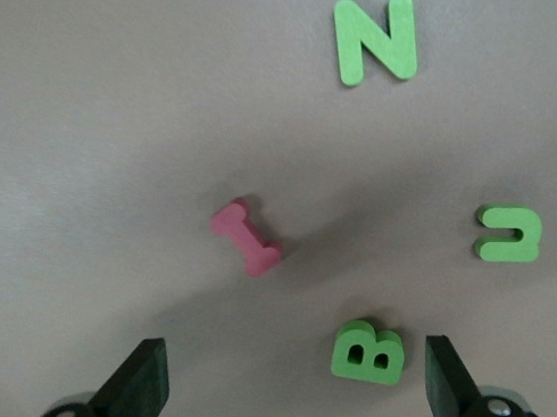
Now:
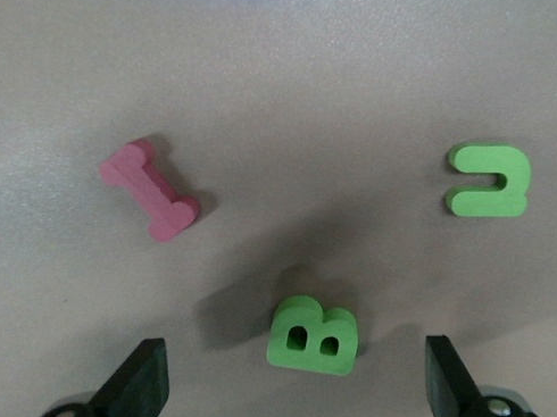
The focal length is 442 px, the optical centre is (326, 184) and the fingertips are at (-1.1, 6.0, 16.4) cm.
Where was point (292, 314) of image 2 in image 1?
[352, 335]
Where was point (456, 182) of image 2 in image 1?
[483, 233]
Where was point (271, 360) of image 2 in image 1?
[334, 372]
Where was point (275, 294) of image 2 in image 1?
[339, 319]
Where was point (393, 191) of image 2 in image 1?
[433, 240]
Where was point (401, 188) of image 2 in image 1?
[440, 237]
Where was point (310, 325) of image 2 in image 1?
[366, 344]
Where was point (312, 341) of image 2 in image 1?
[367, 357]
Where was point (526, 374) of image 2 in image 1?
[541, 388]
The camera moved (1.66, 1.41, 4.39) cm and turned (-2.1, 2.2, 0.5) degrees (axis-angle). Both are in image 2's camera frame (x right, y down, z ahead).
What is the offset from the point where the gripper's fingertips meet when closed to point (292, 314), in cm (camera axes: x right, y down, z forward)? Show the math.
In image 1: (352, 335)
Lens distortion: small
Corrected for the turn = (352, 335) rotated by (2.1, -2.2, -0.5) degrees = (336, 317)
Parallax in x = 336 − 292 = 44 px
Pixels from centre = 336 − 326 = 10 px
Depth = (focal length × move right − pixels from centre × move ahead) / parallax = (442 × 1.66 − 10 × 4.39) / 44 = (733.72 − 43.9) / 44 = 689.82 / 44 = 15.7 cm
Right of the camera = (x − centre x) × depth / focal length = (292 − 326) × 15.7 / 442 = -1.2 cm
Down from the camera = (y − centre y) × depth / focal length = (314 − 184) × 15.7 / 442 = 4.6 cm
From the fingertips = (right, down, depth) − fingertips = (-1.2, 4.6, 15.7) − (-1.1, 6.0, 16.4) = (-0.1, -1.4, -0.7) cm
Between the fingers? maybe
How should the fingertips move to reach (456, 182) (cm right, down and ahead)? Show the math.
In image 1: (483, 233)
Lens distortion: small
Corrected for the turn = (483, 233) rotated by (2.1, -2.2, -0.5) degrees = (464, 215)
Parallax in y = 215 − 182 = 33 px
Pixels from centre = 215 − 184 = 31 px
Depth = (focal length × move down − pixels from centre × move ahead) / parallax = (442 × 1.41 − 31 × 4.39) / 33 = (623.22 − 136.09) / 33 = 487.13 / 33 = 14.8 cm
Right of the camera = (x − centre x) × depth / focal length = (456 − 326) × 14.8 / 442 = 4.4 cm
Down from the camera = (y − centre y) × depth / focal length = (182 − 184) × 14.8 / 442 = -0.1 cm
From the fingertips = (right, down, depth) − fingertips = (4.4, -0.1, 14.8) − (-1.1, 6.0, 16.4) = (5.5, -6.1, -1.6) cm
Between the fingers? no
